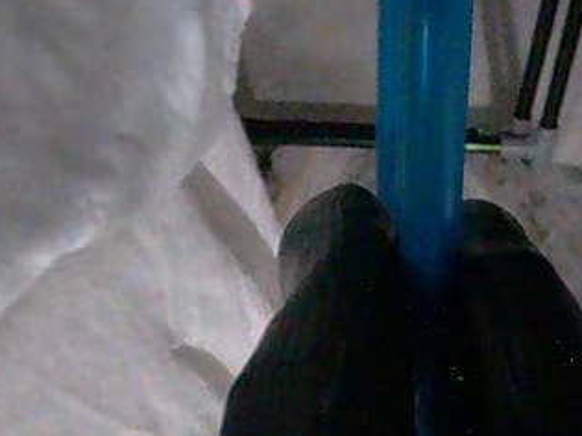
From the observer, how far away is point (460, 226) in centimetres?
7.9

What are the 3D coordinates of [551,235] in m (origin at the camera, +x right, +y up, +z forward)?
(0.285, -0.019, 0.797)

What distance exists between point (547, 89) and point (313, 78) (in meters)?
0.283

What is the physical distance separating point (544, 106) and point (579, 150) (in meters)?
0.107

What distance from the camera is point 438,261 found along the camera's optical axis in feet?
0.256

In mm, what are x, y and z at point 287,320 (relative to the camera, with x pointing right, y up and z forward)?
(0, -10, 71)

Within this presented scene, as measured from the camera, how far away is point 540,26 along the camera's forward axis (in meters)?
0.685

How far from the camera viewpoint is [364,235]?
0.081 metres

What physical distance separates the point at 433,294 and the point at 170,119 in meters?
0.199

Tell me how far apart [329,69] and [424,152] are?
2.733 ft

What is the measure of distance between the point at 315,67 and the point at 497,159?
0.797ft

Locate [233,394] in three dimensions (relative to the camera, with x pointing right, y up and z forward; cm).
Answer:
(-0.5, -1.6, 6.8)

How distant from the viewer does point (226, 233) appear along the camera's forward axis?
1.147 ft

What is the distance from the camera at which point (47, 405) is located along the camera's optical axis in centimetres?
26.1

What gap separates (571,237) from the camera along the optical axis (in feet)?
2.607

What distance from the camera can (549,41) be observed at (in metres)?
0.699

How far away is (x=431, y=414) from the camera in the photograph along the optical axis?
8.1 centimetres
